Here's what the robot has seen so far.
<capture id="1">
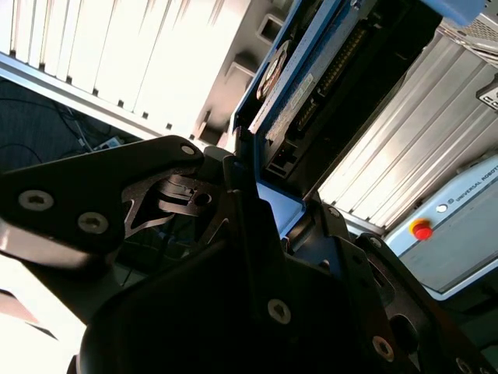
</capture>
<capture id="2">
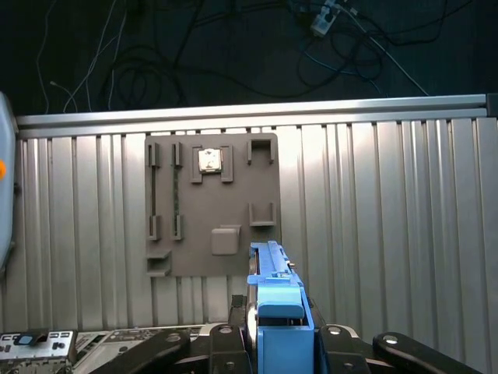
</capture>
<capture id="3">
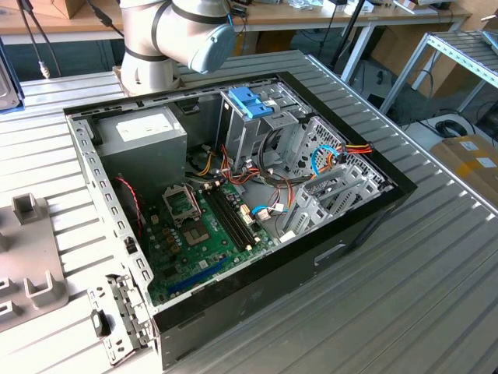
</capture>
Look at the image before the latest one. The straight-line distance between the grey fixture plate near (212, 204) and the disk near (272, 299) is 36 centimeters.
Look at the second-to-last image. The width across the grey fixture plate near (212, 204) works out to 20 centimeters.
